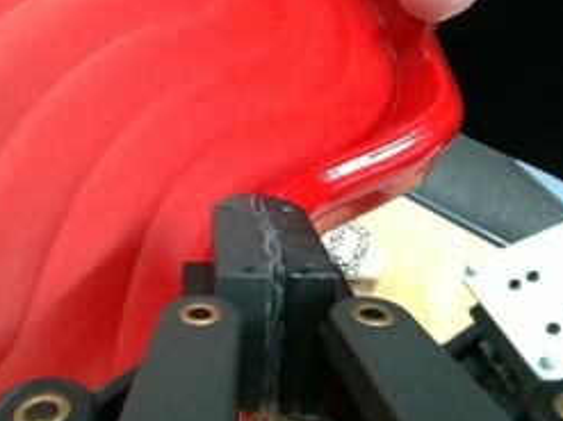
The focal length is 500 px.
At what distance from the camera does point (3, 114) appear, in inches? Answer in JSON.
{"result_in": 4}

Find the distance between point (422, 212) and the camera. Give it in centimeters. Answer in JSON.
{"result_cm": 60}

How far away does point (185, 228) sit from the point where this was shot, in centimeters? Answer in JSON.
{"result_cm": 11}

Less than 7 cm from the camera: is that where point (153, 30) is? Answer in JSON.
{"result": false}

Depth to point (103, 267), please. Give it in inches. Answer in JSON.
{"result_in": 4}

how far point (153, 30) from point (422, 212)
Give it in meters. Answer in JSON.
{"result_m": 0.51}

